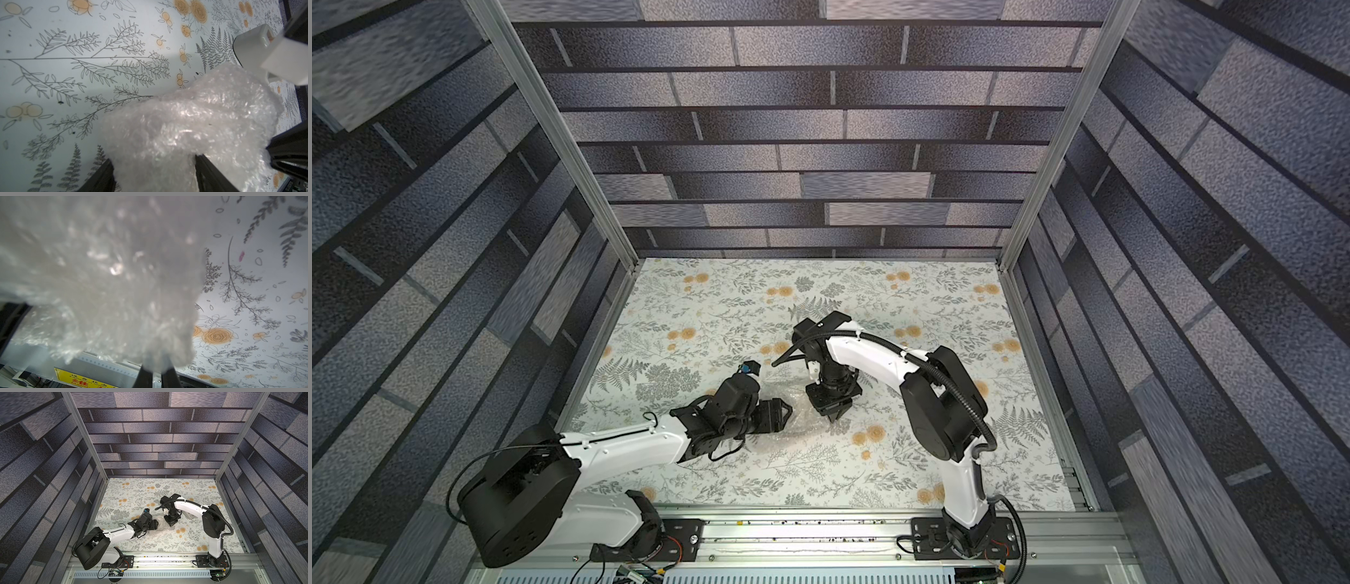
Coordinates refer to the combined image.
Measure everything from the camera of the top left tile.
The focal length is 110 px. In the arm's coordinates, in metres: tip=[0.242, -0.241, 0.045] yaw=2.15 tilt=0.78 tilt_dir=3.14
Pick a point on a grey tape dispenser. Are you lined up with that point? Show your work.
Grey tape dispenser: at (250, 46)
Going straight down, the gripper lands at: (143, 147)
Offset right in the image ≈ 0.206 m
Offset up in the image ≈ 0.157 m
Image right, in the arm's axes = (cos(yaw), sin(yaw)) = (cos(2.15), sin(2.15)) = (-0.547, 0.837)
Image up, in the arm's axes = (-sin(yaw), cos(yaw)) = (-0.837, -0.547)
Move = offset right · image right + offset up · image up = 0.206 · (-0.547, 0.837) + 0.157 · (-0.837, -0.547) = (-0.244, 0.087) m
Target = tip + move = (0.242, -0.241) + (-0.244, 0.087) = (-0.002, -0.154) m
Length of the move = √((-0.244)² + 0.087²) = 0.259 m
Lined up (within 0.02 m)? 0.259 ≥ 0.02, so no
